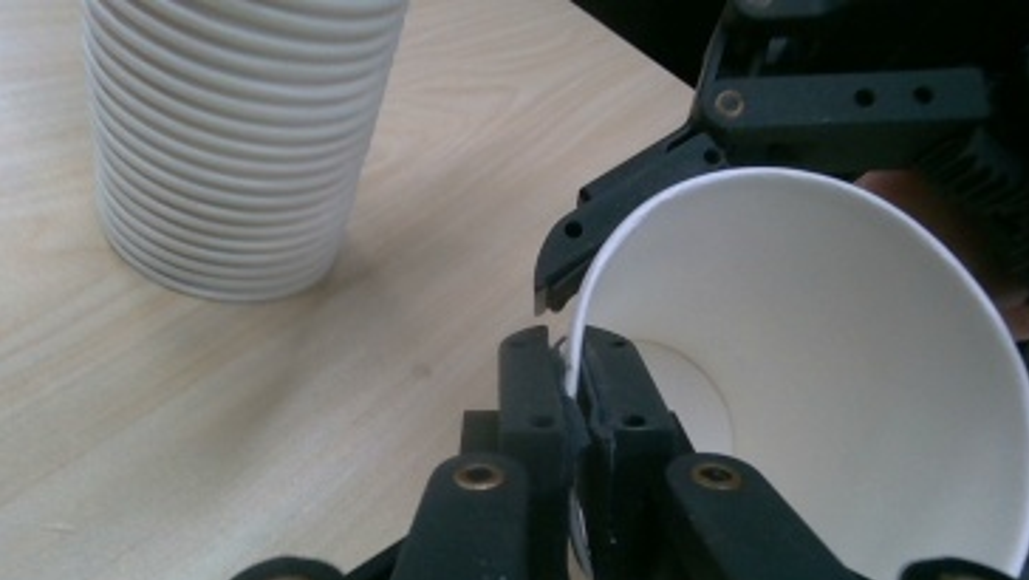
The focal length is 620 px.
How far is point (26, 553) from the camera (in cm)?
12.7
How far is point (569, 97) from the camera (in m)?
0.379
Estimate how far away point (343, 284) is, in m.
0.208
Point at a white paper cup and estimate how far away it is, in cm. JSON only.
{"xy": [236, 89], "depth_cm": 13.5}
